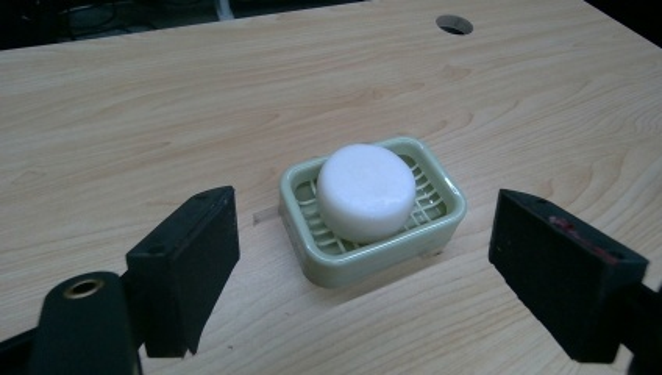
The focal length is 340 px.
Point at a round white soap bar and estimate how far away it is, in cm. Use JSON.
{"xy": [366, 183], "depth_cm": 21.5}
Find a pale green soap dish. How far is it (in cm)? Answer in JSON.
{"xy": [339, 261], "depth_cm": 20.5}
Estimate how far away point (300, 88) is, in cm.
34.0
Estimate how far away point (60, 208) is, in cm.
24.3
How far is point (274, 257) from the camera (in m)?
0.237
